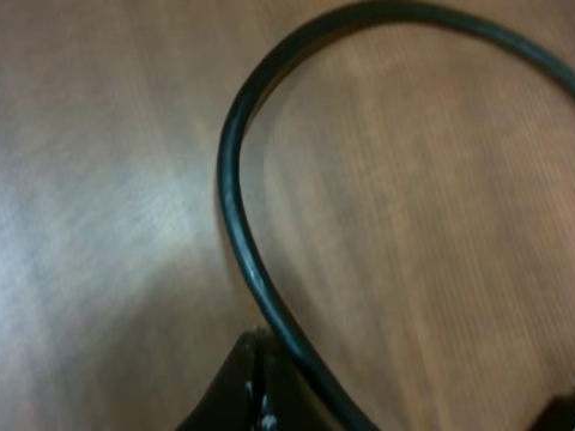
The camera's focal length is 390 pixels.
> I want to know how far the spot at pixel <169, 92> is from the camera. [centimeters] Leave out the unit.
11.1
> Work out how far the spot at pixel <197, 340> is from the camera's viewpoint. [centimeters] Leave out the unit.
10.0
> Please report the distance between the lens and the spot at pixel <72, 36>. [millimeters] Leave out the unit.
107
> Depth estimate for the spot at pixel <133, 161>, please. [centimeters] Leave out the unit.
10.5
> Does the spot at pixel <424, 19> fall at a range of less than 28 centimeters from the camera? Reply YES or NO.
YES
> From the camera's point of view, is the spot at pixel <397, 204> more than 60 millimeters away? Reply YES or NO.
YES
